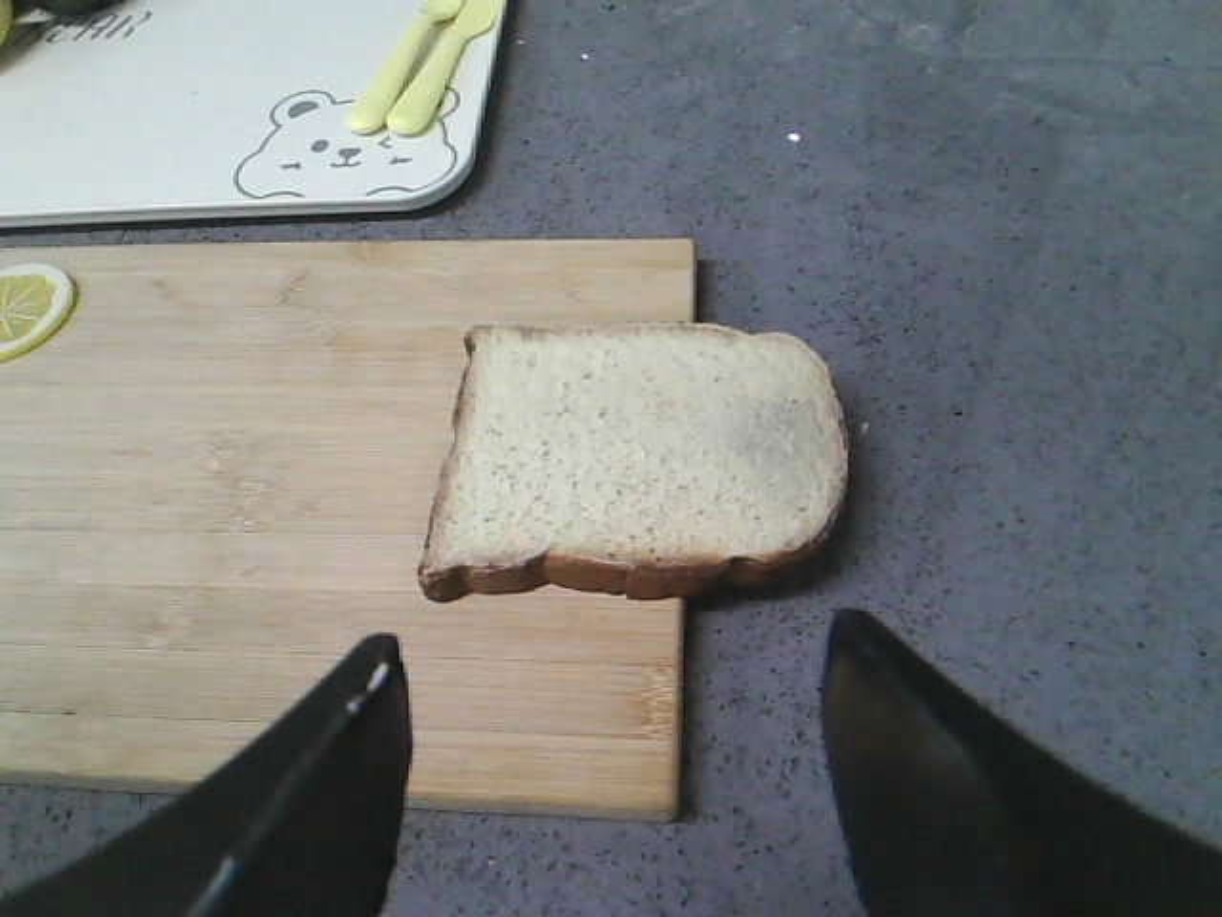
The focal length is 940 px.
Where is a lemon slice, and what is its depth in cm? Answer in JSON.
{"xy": [35, 291], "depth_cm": 41.3}
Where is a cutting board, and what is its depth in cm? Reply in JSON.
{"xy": [226, 434], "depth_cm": 36.2}
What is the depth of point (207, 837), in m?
0.072
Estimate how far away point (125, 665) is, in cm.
30.7
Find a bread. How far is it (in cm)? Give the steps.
Pixel: (646, 459)
Endpoints: (445, 463), (846, 457)
Apparent span = sqrt((846 - 445)^2 + (463 - 457)^2) = 401 px
True span ≈ 13.6 cm
Distance from the camera = focal length * true span / apparent span = 940 * 13.6 / 401 = 31.9 cm
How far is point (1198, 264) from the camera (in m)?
0.392
